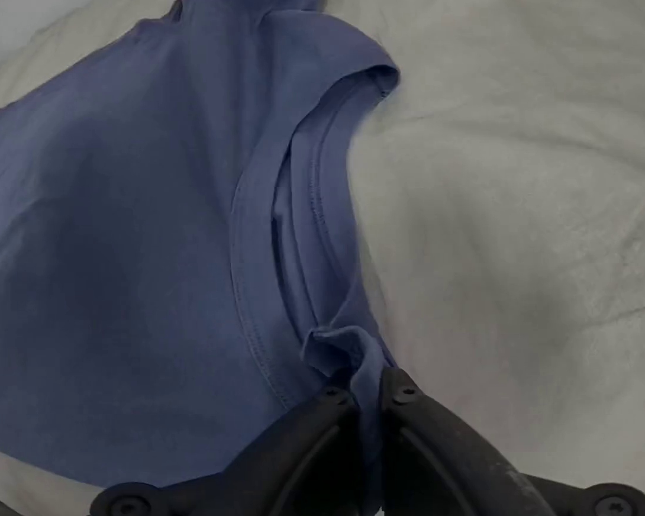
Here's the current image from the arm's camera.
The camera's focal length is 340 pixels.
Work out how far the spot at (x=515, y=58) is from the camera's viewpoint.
6.2 inches
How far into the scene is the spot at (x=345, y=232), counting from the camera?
5.5 inches
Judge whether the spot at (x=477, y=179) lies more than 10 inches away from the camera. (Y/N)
N
